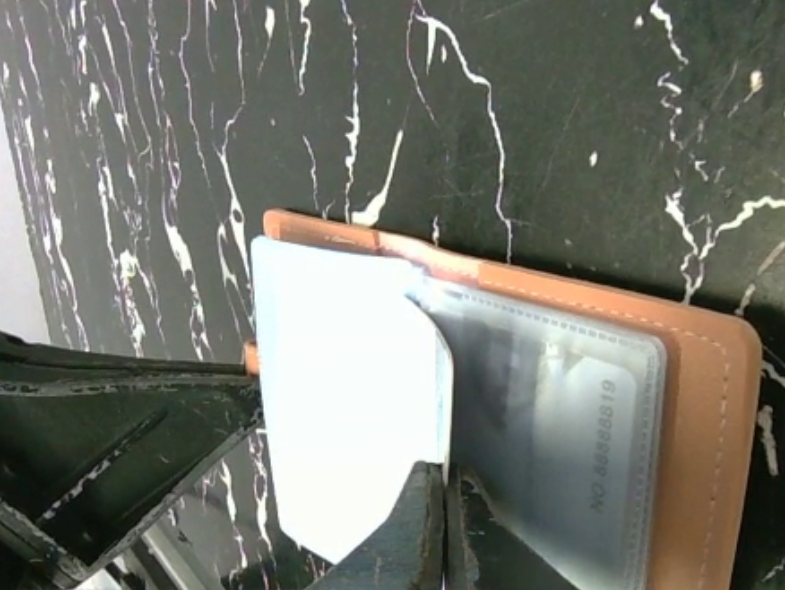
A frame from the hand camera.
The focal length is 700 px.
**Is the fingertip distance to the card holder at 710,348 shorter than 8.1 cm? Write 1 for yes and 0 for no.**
1

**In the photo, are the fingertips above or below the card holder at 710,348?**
Below.

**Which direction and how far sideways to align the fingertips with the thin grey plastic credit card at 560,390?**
2.1 cm right.

